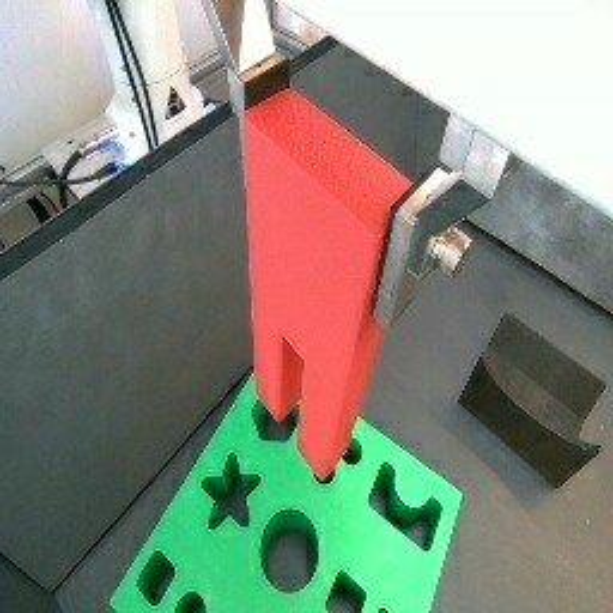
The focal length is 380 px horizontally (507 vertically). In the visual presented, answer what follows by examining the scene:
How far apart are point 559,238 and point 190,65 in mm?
858

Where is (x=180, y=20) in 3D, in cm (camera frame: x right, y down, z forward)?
(-28.5, -52.1, 89.3)

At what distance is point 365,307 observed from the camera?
13.1 centimetres

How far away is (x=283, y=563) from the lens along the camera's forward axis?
369 mm

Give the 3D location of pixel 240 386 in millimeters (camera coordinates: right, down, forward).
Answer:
(-72, 72, 465)

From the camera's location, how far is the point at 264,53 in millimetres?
141

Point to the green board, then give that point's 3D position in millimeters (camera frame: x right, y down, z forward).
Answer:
(235, 448), at (-64, 105, 377)

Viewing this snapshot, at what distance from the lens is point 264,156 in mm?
137

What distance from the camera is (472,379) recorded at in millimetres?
420

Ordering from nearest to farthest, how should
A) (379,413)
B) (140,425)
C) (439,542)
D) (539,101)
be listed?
(539,101), (439,542), (140,425), (379,413)

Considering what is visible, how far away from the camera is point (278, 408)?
0.236 meters

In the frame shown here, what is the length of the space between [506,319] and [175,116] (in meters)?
0.517

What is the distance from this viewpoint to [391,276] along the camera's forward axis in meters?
0.118

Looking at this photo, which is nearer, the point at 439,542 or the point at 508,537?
the point at 439,542

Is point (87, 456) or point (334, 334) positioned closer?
point (334, 334)

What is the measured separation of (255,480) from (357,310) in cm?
27.9

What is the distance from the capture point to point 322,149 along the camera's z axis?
0.426ft

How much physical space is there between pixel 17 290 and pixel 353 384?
1.103 ft
